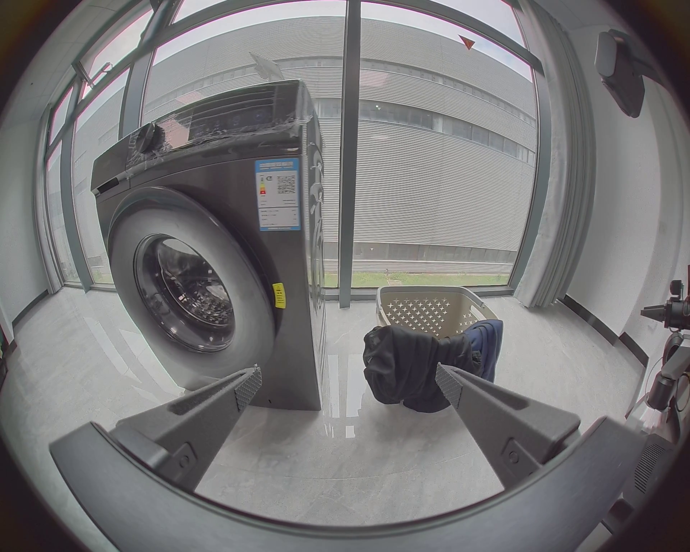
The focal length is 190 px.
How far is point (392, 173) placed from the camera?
949 mm

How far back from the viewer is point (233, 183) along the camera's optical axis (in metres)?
0.243

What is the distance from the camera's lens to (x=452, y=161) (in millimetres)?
919

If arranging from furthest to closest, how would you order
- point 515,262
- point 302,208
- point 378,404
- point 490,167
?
point 515,262
point 490,167
point 378,404
point 302,208

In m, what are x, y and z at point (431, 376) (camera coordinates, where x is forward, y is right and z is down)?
(0.437, 0.231, 0.270)

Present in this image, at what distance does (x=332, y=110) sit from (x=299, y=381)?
1.157 meters

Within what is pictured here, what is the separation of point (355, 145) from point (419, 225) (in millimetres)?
601

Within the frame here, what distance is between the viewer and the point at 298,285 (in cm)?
32.6

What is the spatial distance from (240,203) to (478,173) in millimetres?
1341

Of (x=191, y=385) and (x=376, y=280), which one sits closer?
(x=191, y=385)

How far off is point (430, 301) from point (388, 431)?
18.89 inches

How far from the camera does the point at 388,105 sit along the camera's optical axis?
30.55 inches

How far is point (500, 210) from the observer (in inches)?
41.69

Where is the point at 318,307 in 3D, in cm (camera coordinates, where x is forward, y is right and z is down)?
(45.5, -6.4, 8.1)

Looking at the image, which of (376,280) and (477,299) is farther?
(376,280)

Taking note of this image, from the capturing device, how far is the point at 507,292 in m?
1.267

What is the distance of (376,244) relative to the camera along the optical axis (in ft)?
3.700

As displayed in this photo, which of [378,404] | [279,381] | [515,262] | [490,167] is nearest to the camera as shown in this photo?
[279,381]

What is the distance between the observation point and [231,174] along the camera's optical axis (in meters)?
0.237

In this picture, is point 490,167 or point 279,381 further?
point 490,167

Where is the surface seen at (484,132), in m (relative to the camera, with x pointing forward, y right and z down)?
(0.825, 0.884, -0.903)

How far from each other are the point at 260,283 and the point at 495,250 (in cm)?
159.5

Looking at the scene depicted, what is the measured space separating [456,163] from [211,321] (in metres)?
1.407
